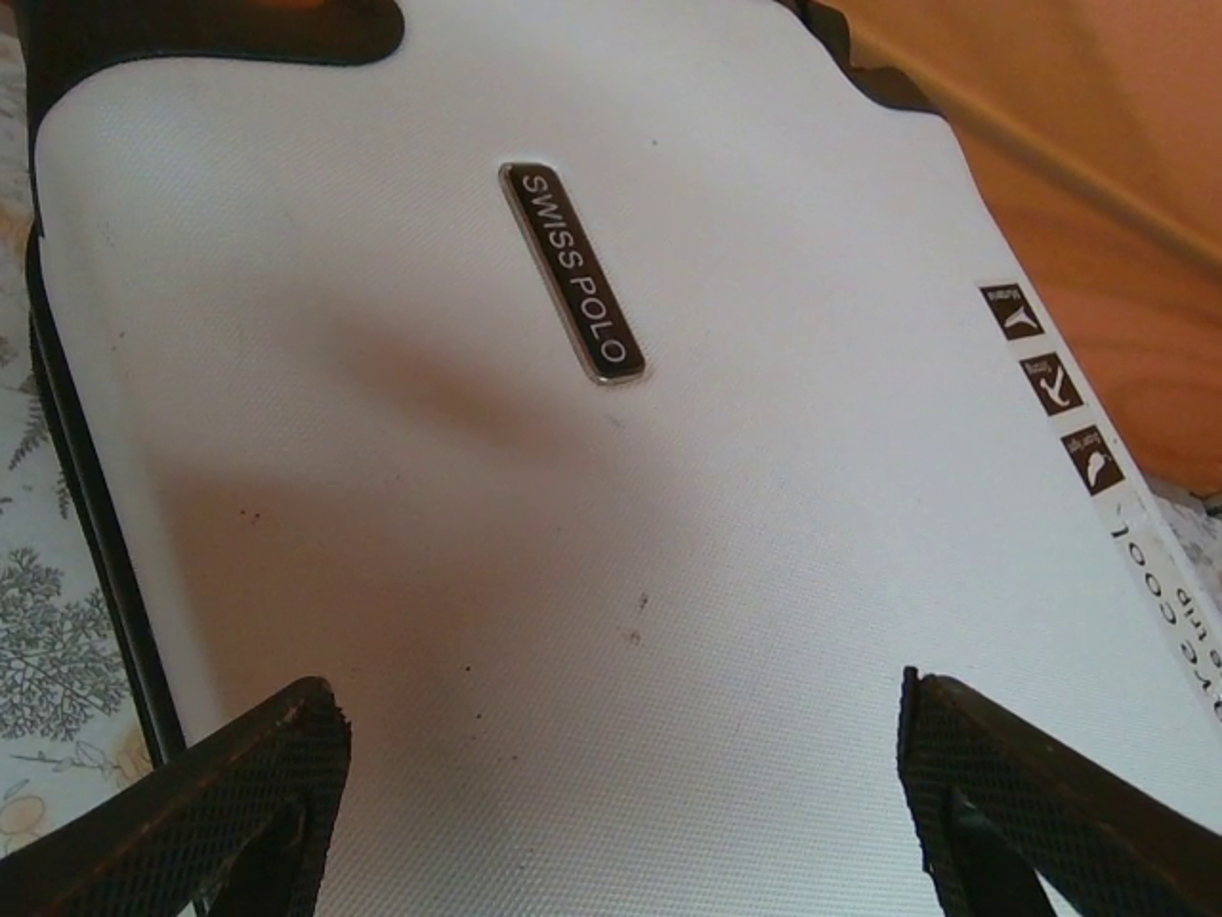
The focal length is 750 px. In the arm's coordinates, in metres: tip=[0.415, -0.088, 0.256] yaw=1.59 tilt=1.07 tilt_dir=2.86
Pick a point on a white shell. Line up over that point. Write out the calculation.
White shell: at (631, 537)
Going straight down, the gripper lands at: (517, 754)
Offset right in the image ≈ 0.019 m
Offset up in the image ≈ 0.042 m
Image right, in the arm's axes = (cos(yaw), sin(yaw)) = (cos(1.59), sin(1.59)) = (-0.019, 1.000)
Image up, in the arm's axes = (-sin(yaw), cos(yaw)) = (-1.000, -0.019)
Move = offset right × image right + offset up × image up = 0.019 × (-0.019, 1.000) + 0.042 × (-1.000, -0.019) = (-0.042, 0.018) m
Goal = tip + move = (0.415, -0.088) + (-0.042, 0.018) = (0.373, -0.070) m
Length of the move = √((-0.042)² + 0.018²) = 0.046 m
Lined up already (within 0.02 m)? 0.046 ≥ 0.02, so no
